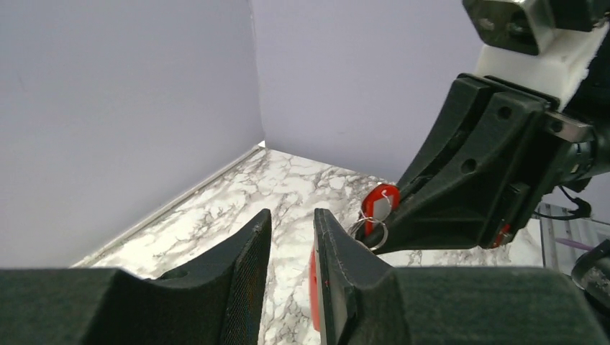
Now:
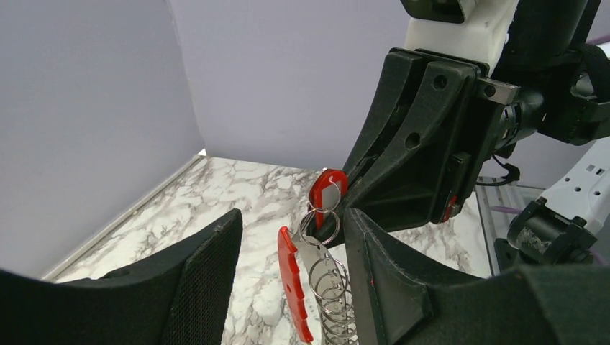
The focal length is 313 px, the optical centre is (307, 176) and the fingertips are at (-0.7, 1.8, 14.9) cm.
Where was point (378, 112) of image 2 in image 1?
[438, 134]
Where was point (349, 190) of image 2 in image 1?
[400, 204]
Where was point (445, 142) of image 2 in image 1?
[503, 172]
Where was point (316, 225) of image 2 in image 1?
[365, 232]
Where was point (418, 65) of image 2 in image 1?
[484, 93]
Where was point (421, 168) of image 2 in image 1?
[475, 193]
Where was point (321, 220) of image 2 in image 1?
[370, 228]
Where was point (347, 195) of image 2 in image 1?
[397, 209]
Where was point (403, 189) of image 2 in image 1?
[453, 210]
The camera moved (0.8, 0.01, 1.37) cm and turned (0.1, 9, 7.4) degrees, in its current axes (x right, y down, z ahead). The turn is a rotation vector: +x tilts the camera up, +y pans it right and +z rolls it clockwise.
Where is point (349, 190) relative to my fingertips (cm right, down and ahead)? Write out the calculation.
Same point in image 1: (400, 204)
Lens distortion: small
With the camera's turn undone = (400, 204) rotated by (-0.1, -9, -7.4) degrees = (351, 195)
Shift in y = 195 - 190 = 5 px, too small to triangulate
Depth ≈ 18.0 cm
Right of the camera = (x - centre x) × depth / focal length = (349 - 307) × 18.0 / 313 = 2.4 cm
Down from the camera = (y - centre y) × depth / focal length = (190 - 176) × 18.0 / 313 = 0.8 cm
Offset = (right, down, depth) - fingertips = (2.4, 0.8, 18.0) - (-0.7, 1.8, 14.9) = (3.1, -1.0, 3.1) cm
Would the fingertips close on that exact spot? no
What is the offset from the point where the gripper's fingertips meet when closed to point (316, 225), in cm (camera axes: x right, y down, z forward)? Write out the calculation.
Same point in image 1: (365, 232)
Lens distortion: small
With the camera's turn undone = (365, 232) rotated by (-0.1, -9, -7.4) degrees = (322, 227)
Shift in x = 322 - 316 = 6 px, too small to triangulate
Depth ≈ 17.9 cm
Right of the camera = (x - centre x) × depth / focal length = (316 - 307) × 17.9 / 313 = 0.5 cm
Down from the camera = (y - centre y) × depth / focal length = (225 - 176) × 17.9 / 313 = 2.8 cm
Offset = (right, down, depth) - fingertips = (0.5, 2.8, 17.9) - (-0.7, 1.8, 14.9) = (1.2, 1.0, 3.0) cm
Would the fingertips close on that exact spot? no
